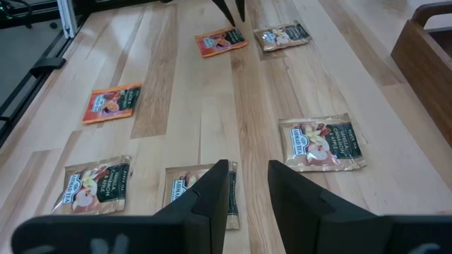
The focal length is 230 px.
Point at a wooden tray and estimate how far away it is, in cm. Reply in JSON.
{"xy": [421, 53], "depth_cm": 25.1}
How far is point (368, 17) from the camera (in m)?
0.371
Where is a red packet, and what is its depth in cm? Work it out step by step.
Pixel: (114, 101)
Edge pixels: (86, 107), (137, 98)
Apparent size = √((137 - 86)² + (107 - 98)²) = 52 px
Real size ≈ 7.4 cm
Distance from the camera = focal length × real size / apparent size = 230 × 7.4 / 52 = 32.7 cm
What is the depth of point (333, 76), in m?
0.298
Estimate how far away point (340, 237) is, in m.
0.050
